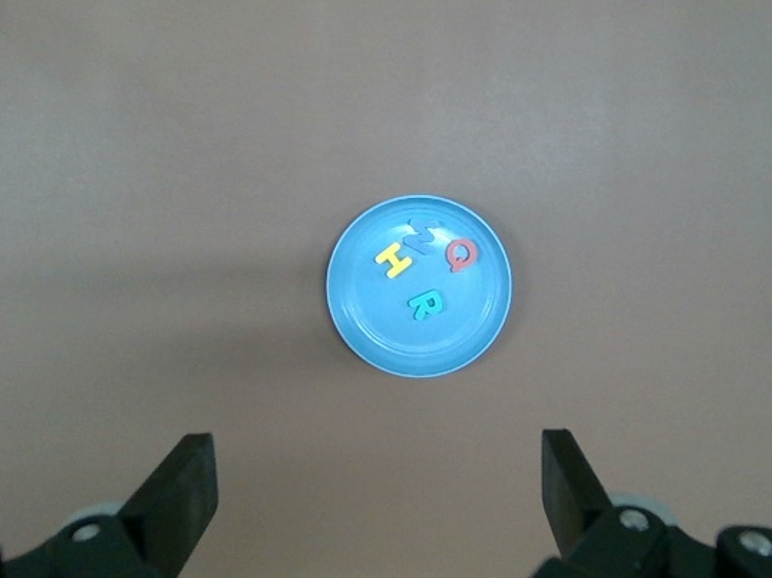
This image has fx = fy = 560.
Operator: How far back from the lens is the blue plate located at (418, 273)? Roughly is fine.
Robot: 61 cm
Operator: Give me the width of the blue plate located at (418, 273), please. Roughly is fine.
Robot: 20 cm
